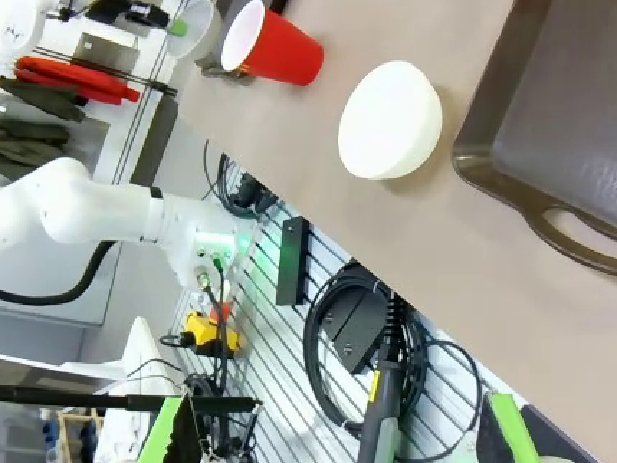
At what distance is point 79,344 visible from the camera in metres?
4.262

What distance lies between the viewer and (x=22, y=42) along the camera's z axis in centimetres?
69.8

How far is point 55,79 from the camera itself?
3521 mm

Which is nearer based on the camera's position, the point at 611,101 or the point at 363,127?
the point at 611,101

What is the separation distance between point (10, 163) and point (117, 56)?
46.17 inches

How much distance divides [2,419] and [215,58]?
12.623 ft

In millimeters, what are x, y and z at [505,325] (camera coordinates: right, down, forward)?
(149, 71, 372)

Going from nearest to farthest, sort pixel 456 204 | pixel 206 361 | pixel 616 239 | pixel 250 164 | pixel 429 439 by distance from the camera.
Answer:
pixel 616 239 → pixel 456 204 → pixel 429 439 → pixel 250 164 → pixel 206 361

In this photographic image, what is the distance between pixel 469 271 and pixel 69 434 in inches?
118.63

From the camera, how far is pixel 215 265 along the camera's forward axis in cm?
100.6

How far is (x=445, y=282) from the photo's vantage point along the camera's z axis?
1.412ft

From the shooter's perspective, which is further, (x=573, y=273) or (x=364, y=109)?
(x=364, y=109)

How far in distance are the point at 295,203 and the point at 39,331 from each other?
165.28 inches

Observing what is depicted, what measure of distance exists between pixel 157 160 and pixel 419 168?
12.900 ft

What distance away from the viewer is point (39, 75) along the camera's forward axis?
3460 millimetres

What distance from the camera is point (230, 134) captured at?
33.19 inches

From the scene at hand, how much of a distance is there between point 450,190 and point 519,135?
0.082m

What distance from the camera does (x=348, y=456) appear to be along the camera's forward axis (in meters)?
0.674

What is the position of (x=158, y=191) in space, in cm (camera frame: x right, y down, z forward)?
(-28.9, -7.8, 98.1)

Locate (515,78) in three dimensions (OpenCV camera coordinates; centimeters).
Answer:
(17.2, -13.0, 40.1)

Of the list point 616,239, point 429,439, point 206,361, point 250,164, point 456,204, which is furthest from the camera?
point 206,361

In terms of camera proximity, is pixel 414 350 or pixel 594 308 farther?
pixel 414 350

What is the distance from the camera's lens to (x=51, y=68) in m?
3.468
